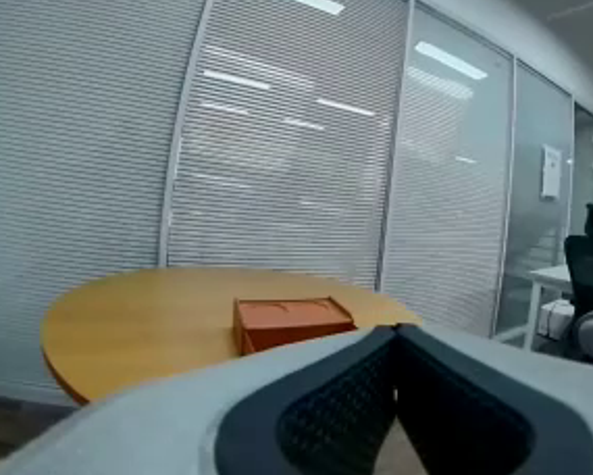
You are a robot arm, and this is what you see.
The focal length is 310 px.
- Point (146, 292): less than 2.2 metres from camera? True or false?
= true
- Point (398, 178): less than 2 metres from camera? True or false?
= true
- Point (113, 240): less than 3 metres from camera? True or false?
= true
